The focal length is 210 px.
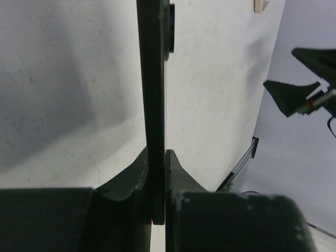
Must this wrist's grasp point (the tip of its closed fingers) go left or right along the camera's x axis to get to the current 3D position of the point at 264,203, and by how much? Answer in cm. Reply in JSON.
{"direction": "right", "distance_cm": 2.0}

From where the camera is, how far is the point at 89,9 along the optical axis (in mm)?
138

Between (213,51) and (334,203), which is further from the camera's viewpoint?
(334,203)

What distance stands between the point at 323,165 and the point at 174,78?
0.658 meters

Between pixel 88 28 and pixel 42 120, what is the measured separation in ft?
0.231

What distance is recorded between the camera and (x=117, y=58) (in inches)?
6.64

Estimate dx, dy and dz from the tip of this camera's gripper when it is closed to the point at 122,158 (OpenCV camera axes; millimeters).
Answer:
(-41, 14, 65)

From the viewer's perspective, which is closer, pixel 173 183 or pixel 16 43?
pixel 173 183

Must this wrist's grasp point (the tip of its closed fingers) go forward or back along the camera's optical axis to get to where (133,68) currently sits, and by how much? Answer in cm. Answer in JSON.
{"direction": "forward", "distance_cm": 3.6}

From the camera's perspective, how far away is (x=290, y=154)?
0.701 m

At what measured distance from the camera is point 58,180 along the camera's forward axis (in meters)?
0.162

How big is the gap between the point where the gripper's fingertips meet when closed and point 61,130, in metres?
0.074

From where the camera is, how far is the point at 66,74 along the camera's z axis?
0.460ft

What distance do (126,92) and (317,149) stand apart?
0.684 meters

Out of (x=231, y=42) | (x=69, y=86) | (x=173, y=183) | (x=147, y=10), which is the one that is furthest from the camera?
(x=231, y=42)

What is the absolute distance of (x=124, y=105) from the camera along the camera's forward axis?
0.629ft

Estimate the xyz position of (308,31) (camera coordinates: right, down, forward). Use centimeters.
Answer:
(36.5, -25.0, 52.4)

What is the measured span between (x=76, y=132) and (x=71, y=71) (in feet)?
0.154

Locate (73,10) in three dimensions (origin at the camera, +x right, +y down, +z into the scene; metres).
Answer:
(-0.060, -0.075, 0.130)

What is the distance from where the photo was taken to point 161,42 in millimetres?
68

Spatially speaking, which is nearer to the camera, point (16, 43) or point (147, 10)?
point (147, 10)

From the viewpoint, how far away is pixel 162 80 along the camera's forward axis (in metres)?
0.076

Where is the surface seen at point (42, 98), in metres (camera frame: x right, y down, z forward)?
(-0.081, -0.020, 0.133)

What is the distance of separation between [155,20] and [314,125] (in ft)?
2.328

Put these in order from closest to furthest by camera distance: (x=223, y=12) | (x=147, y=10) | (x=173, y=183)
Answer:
(x=147, y=10) → (x=173, y=183) → (x=223, y=12)

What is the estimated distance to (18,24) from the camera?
11.1cm

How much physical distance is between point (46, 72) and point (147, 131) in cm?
8.8
